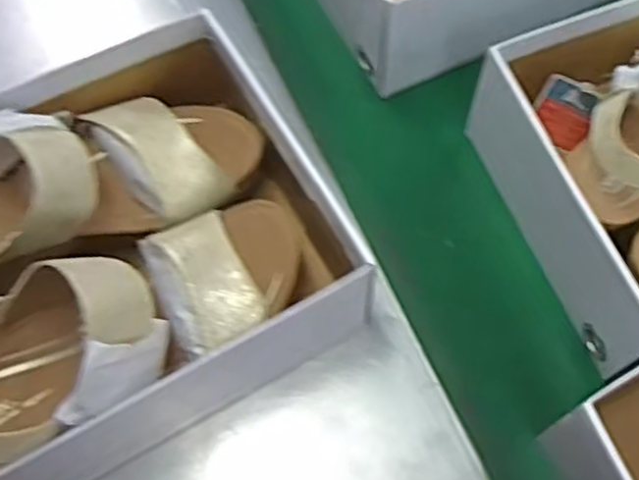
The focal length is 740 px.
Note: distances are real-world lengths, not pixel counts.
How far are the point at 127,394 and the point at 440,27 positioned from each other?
1.091 feet

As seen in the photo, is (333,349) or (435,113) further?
(435,113)

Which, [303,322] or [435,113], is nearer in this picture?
[303,322]

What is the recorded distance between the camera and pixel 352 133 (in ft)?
1.93

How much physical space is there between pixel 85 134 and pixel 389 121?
229 millimetres

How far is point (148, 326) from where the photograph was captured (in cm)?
39.8

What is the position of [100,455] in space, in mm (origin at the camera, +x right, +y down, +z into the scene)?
(-130, 130, 463)

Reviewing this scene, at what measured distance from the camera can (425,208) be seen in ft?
1.80

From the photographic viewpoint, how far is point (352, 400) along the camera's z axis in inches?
19.25

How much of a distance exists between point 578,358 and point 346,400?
16.1 centimetres

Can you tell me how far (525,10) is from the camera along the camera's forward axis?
56.6 centimetres

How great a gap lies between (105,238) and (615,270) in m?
0.31

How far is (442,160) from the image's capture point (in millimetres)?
562

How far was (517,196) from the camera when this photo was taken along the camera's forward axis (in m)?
0.52

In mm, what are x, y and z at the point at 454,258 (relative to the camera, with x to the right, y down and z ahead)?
(100, 13, 536)

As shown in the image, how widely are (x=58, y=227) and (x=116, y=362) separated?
4.01 inches

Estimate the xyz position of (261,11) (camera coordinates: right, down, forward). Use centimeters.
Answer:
(-5.3, -21.6, 69.7)

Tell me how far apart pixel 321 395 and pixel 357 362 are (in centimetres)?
3.2

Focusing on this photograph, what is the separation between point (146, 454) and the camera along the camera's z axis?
46.9 cm

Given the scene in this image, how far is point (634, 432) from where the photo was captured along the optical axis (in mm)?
500

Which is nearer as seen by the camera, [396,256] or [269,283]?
[269,283]
